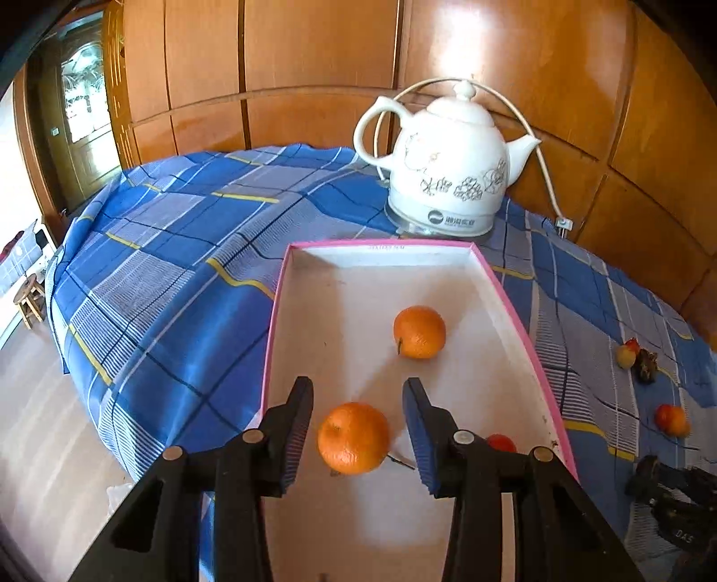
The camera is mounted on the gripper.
Seen from the camera, the point at (131,416) lies at a depth of 143 mm.
Seen from the camera, the point at (229,308) lies at a depth of 217 mm.
Seen from the camera, the point at (420,140) lies at a depth of 254 mm.
